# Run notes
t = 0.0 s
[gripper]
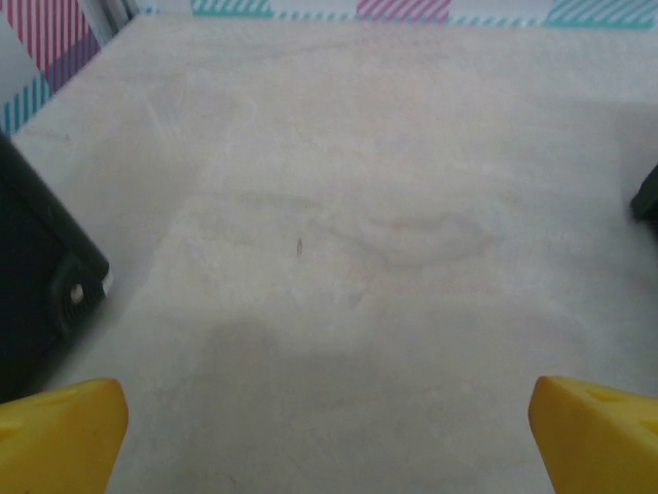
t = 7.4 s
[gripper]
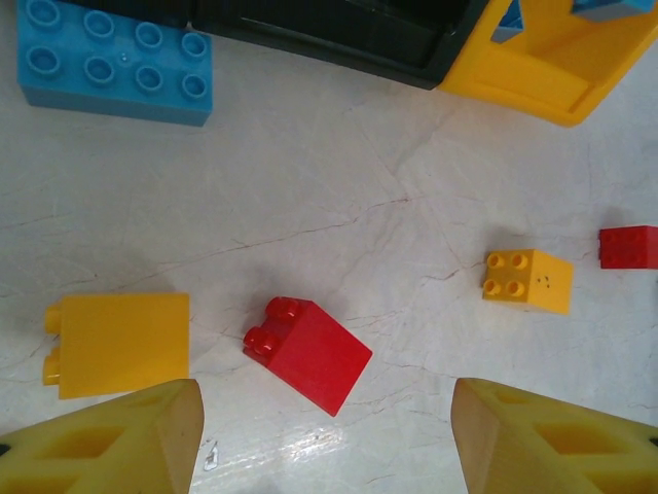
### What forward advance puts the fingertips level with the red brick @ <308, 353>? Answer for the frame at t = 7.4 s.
The red brick @ <308, 353> lies ahead of the gripper tips, along the gripper axis, by 58 millimeters.

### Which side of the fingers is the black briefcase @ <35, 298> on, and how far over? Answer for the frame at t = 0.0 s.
The side offset from the fingertips to the black briefcase @ <35, 298> works out to 111 millimeters left.

